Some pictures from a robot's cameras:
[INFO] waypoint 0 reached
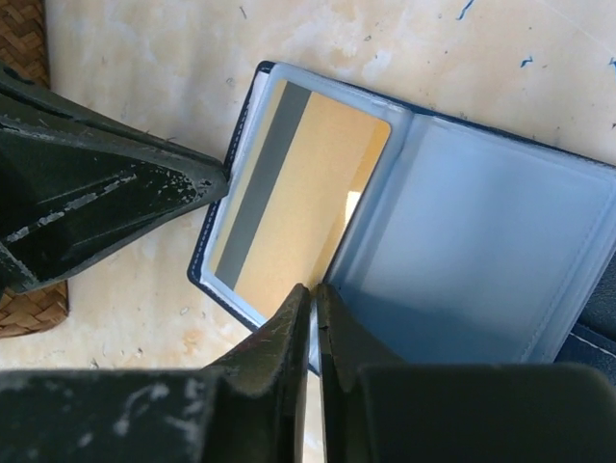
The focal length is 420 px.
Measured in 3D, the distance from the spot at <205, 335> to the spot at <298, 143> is 10.0 centimeters.
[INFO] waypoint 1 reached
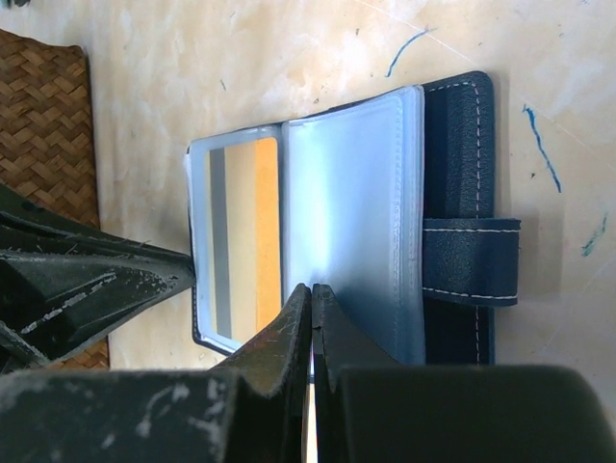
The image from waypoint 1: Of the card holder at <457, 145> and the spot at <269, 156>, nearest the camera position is the card holder at <457, 145>.
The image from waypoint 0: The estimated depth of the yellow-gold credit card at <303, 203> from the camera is 15.3 centimeters.
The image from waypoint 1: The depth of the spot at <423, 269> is 11.7 centimeters.
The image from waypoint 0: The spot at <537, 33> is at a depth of 12.2 centimeters.
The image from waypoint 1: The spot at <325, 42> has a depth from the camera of 15.8 centimeters.
